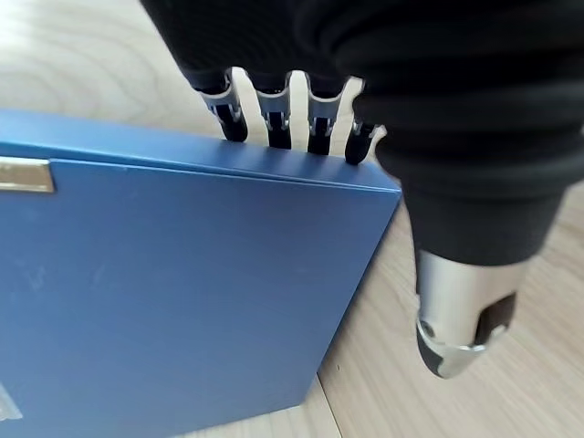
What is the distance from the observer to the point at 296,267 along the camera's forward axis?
7.01 inches

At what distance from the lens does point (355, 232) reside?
171 mm

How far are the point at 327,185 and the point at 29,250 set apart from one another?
0.13m

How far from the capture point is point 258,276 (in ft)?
0.56

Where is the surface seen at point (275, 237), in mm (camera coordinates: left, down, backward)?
(13, 1, -153)

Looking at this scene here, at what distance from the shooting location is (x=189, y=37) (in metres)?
0.07

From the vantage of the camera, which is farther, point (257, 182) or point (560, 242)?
point (257, 182)

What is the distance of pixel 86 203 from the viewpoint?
0.11 m

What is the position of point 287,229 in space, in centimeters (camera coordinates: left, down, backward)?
(0.6, -0.3, -15.2)

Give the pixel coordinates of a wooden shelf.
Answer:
(474, 401)

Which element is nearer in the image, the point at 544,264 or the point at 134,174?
the point at 544,264

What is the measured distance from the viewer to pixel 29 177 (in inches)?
3.96

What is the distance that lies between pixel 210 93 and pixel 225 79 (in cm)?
1.1

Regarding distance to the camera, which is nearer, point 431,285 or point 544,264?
point 431,285

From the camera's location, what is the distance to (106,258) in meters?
0.13

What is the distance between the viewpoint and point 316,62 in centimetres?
7.0

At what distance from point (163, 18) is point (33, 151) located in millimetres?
73

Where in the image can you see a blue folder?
[173,293]
